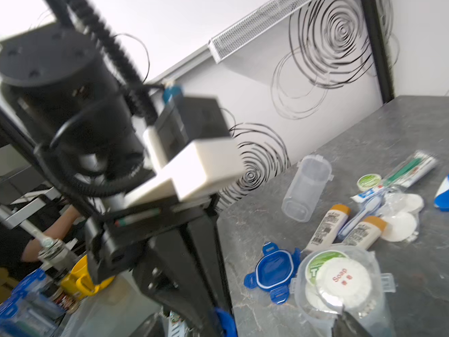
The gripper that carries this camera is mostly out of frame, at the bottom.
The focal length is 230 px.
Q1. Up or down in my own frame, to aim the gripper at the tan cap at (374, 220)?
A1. Go down.

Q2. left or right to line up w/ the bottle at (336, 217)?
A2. Pretty sure it's right.

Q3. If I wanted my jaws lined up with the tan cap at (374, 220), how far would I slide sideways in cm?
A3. 20.8cm to the right, approximately.

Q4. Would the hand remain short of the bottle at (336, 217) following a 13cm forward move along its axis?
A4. yep

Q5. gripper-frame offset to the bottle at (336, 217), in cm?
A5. You'd move 16.1cm to the right, 14.2cm down and 30.5cm forward.

